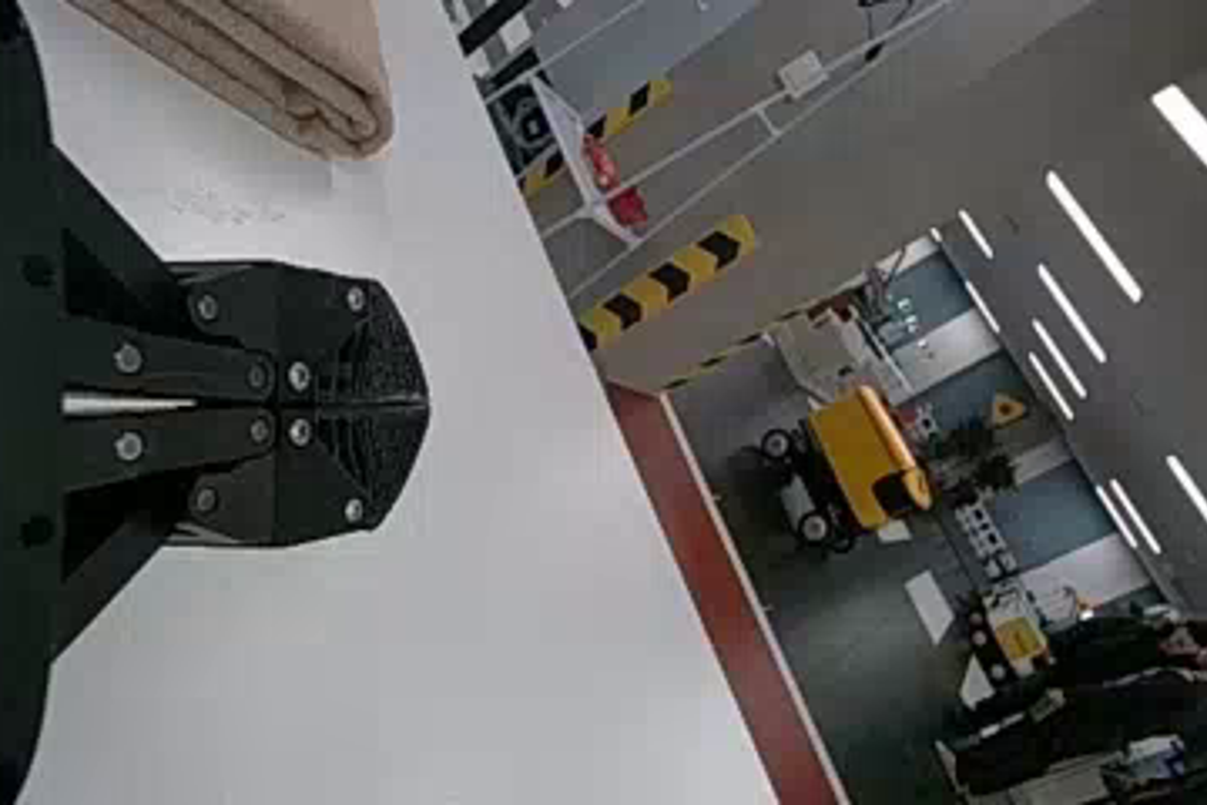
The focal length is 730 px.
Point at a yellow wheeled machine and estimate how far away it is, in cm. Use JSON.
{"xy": [856, 477], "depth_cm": 401.0}
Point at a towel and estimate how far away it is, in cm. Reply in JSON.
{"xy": [283, 58], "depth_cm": 36.8}
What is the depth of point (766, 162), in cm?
227.0
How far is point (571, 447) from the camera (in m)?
0.499
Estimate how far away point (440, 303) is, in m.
0.449
